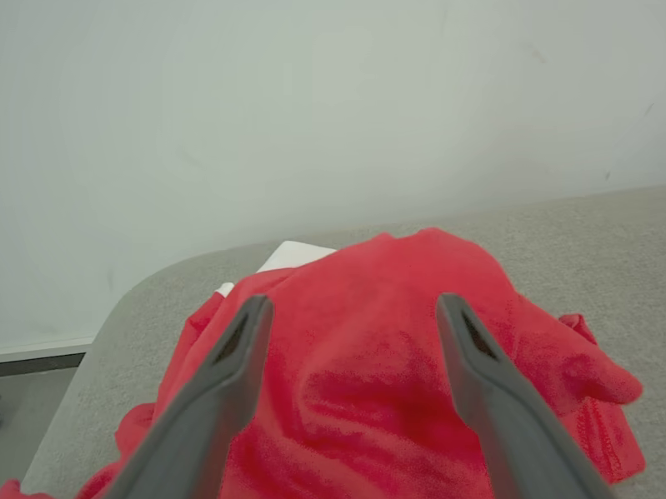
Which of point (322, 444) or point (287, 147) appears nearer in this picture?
point (322, 444)

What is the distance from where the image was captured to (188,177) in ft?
1.756

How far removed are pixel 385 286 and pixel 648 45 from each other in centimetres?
49.6

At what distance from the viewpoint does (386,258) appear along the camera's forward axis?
0.480 ft

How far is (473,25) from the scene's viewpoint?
0.415 metres

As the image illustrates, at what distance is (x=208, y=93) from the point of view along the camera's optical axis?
466 millimetres

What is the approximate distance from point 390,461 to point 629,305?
0.656 feet

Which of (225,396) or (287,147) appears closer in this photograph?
(225,396)

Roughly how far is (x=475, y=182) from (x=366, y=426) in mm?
471

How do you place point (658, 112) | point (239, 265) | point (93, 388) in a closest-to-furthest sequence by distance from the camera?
point (93, 388) < point (239, 265) < point (658, 112)

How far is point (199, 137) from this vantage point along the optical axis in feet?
1.643

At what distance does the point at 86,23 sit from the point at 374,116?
32.1 centimetres

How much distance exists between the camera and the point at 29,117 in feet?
1.588

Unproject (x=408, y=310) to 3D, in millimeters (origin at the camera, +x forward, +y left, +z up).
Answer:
(129, -24, -19)

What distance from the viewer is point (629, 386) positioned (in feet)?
0.429

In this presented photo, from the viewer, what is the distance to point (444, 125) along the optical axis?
1.587ft

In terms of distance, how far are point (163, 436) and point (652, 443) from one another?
8.19 inches

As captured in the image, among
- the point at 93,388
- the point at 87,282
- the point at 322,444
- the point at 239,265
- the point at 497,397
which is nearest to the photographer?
the point at 497,397

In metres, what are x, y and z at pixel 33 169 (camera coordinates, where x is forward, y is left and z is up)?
(0.529, 0.387, 0.104)

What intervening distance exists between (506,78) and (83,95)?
48.1 cm

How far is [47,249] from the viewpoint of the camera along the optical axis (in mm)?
616

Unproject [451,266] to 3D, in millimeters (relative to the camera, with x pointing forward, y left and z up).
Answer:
(139, -41, -6)

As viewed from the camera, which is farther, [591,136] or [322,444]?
[591,136]
